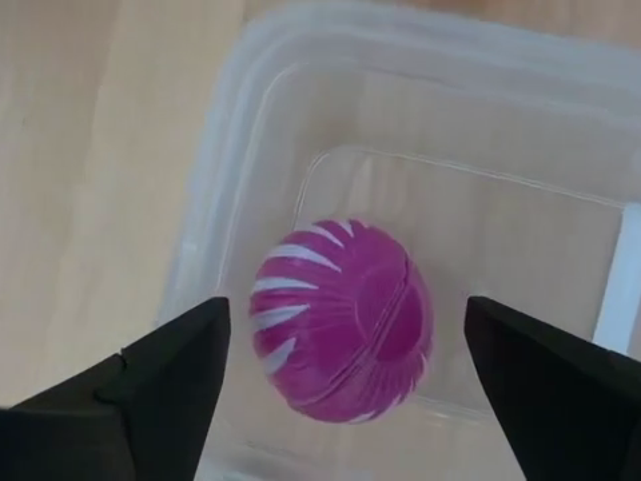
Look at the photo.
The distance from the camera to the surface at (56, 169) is 15.7 centimeters.
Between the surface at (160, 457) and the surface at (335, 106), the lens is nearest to the surface at (160, 457).
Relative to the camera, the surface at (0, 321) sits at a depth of 15.7 centimeters.
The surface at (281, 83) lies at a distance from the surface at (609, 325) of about 14.1 centimeters.
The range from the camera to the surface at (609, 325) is 14.8 centimeters.
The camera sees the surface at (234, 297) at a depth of 15.4 centimeters.
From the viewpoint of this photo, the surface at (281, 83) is 15.5 centimeters away.
